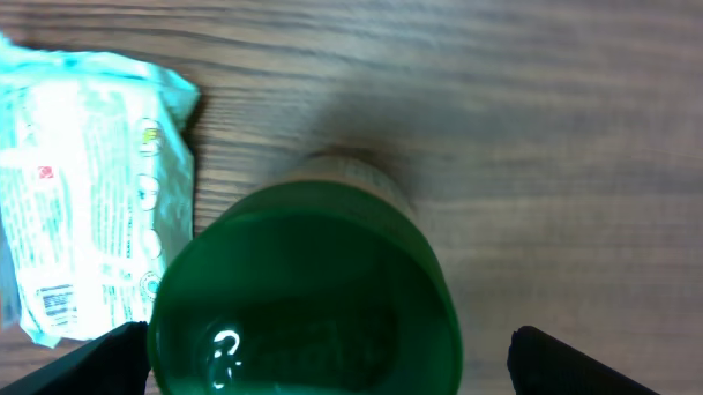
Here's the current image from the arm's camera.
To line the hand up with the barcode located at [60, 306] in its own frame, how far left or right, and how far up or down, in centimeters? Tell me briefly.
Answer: You'd move 11.1cm left and 2.9cm down.
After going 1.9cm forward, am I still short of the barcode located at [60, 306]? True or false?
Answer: True
